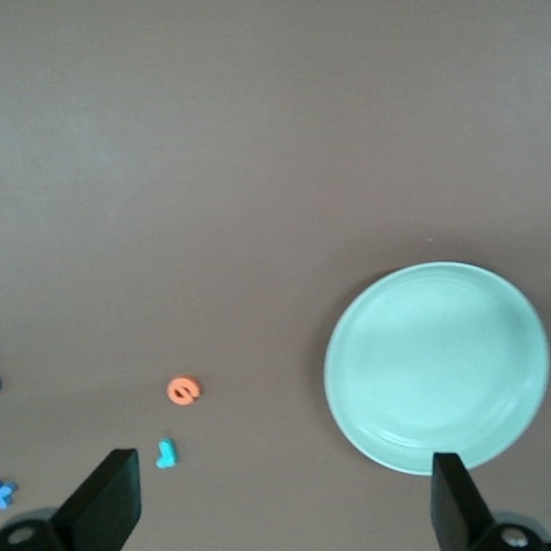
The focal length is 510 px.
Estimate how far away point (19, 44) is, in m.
0.403
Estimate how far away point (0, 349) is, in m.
0.450
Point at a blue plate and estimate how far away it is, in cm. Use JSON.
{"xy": [435, 368], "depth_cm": 46.9}
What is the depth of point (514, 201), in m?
0.445
